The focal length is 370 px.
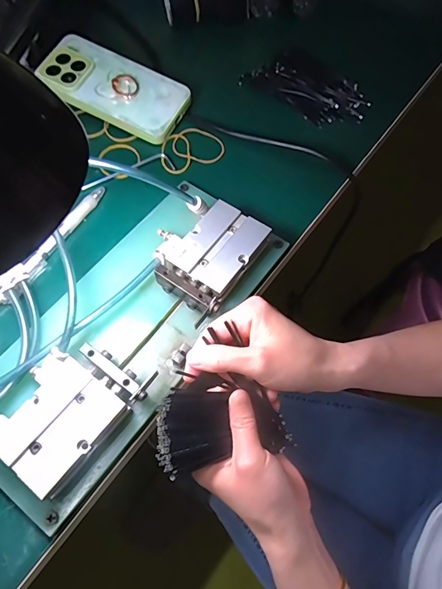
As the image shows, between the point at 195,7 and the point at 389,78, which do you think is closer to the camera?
the point at 195,7

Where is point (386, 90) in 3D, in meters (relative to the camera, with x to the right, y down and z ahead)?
(0.309, -0.377, 0.717)

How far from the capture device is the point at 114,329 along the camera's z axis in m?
0.287

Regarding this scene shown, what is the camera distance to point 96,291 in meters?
0.294

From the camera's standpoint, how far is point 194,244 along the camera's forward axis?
303 millimetres

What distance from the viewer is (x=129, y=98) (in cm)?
39.6

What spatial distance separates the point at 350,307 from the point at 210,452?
0.730 metres

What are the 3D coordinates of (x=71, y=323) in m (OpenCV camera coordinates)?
(-0.108, 0.022, 0.266)

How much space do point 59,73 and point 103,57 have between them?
50 mm

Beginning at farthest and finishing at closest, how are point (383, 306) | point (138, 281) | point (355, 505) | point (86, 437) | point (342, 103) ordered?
point (383, 306) → point (355, 505) → point (342, 103) → point (138, 281) → point (86, 437)

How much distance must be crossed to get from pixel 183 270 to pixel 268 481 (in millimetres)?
167

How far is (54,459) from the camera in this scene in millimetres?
227

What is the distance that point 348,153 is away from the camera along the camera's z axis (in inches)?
15.53

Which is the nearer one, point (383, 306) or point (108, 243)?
point (108, 243)

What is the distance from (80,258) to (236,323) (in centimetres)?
15.5

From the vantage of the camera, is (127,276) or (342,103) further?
(342,103)

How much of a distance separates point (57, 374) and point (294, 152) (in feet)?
0.976

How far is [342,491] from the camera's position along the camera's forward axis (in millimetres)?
469

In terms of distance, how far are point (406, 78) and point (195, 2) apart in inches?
16.51

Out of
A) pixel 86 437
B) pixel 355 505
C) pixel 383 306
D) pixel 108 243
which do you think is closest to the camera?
pixel 86 437

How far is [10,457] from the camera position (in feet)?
0.745

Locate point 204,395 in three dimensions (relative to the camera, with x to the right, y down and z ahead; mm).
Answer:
(-11, 71, 251)

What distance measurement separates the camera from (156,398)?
266 mm
